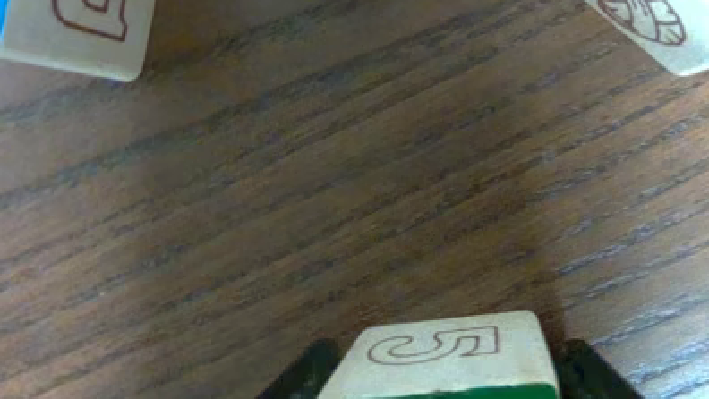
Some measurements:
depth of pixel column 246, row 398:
0.11 m
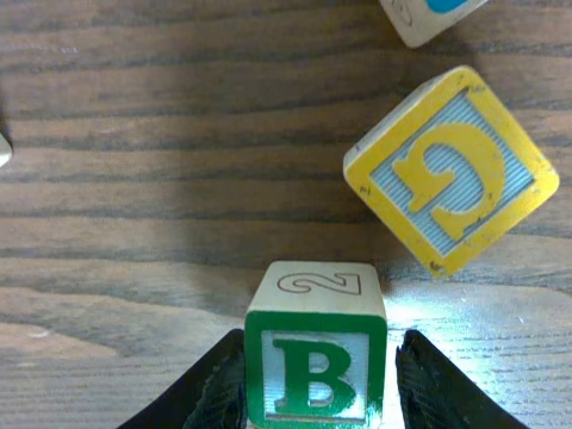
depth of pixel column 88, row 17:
0.10 m
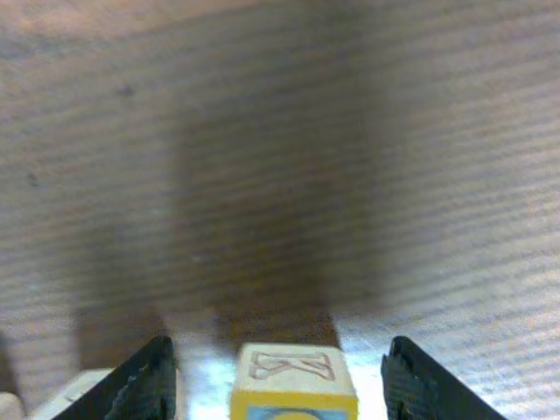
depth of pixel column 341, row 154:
0.12 m
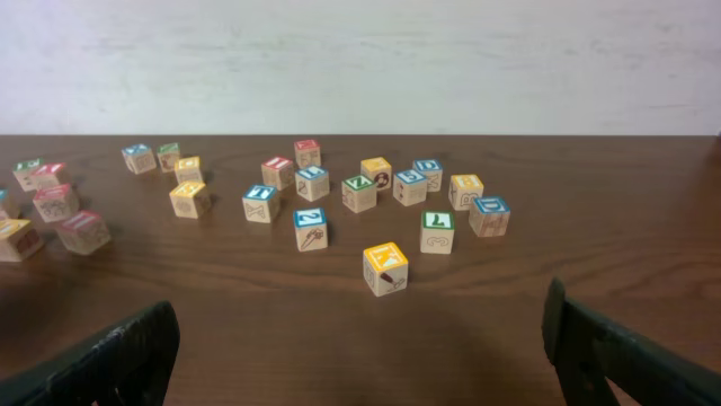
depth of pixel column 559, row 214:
0.41 m
